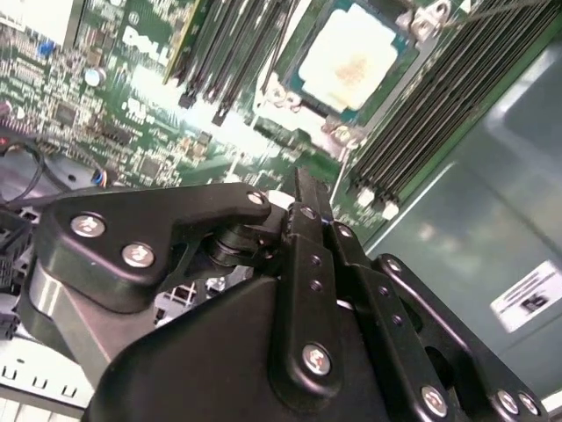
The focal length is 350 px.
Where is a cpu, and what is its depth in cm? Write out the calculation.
Location: (351, 57)
Edge pixels: (316, 39), (381, 80)
Apparent size = sqrt((381 - 316)^2 + (80 - 39)^2) = 77 px
Actual size: about 4.4 cm
Depth = focal length * actual size / apparent size = 350 * 4.4 / 77 = 20.0 cm
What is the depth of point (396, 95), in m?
0.207
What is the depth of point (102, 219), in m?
0.075
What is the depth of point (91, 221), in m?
0.073
